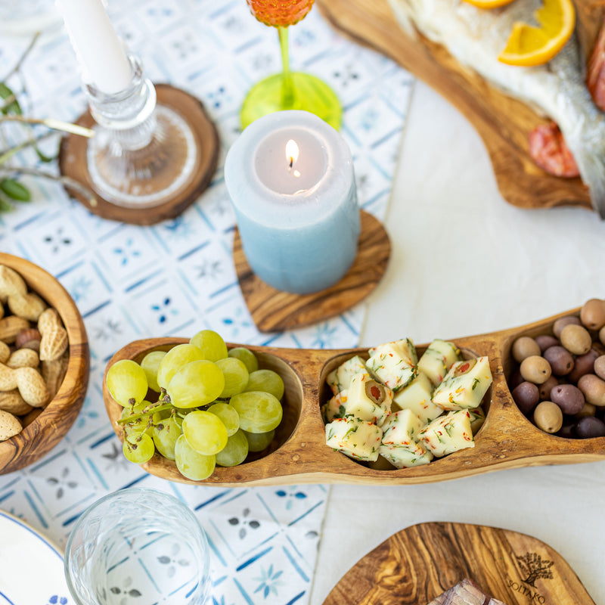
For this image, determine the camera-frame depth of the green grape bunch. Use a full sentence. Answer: The distance between the lens and the green grape bunch is 0.453 metres.
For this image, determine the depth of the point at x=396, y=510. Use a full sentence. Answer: The distance between the lens and the point at x=396, y=510 is 0.526 metres.
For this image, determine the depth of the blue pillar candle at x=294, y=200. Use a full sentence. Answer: The distance between the lens and the blue pillar candle at x=294, y=200 is 0.477 metres.
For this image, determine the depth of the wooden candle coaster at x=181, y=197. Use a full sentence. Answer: The distance between the lens and the wooden candle coaster at x=181, y=197 is 0.578 metres.
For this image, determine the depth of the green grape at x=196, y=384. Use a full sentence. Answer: The distance between the lens and the green grape at x=196, y=384 is 0.448 metres.
